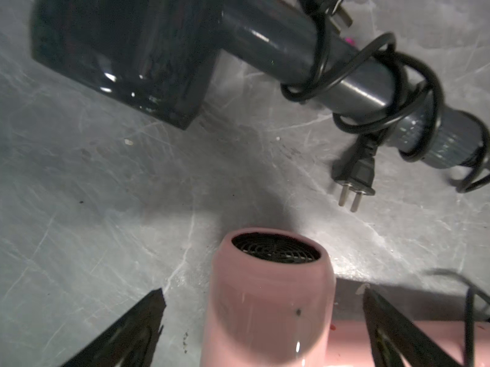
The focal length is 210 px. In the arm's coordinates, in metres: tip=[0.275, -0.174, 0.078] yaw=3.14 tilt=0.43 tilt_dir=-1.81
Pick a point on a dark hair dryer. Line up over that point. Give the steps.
Dark hair dryer: pixel (301, 54)
Spot straight below the gripper: (258, 249)
Gap right in the image ~ 0.020 m
Gap up in the image ~ 0.113 m
Image right, in the arm's axes = (cos(yaw), sin(yaw)) = (cos(3.14), sin(3.14)) = (-1.000, 0.002)
Image up, in the arm's axes = (-sin(yaw), cos(yaw)) = (-0.002, -1.000)
Move = gap right * image right + gap up * image up = 0.020 * (-1.000, 0.002) + 0.113 * (-0.002, -1.000) = (-0.020, -0.113) m
New position = tip + move = (0.275, -0.174) + (-0.020, -0.113) = (0.255, -0.287) m
Distance to move = sqrt((-0.020)**2 + (-0.113)**2) = 0.115 m
Lined up already (within 0.02 m)? 0.115 >= 0.02, so no
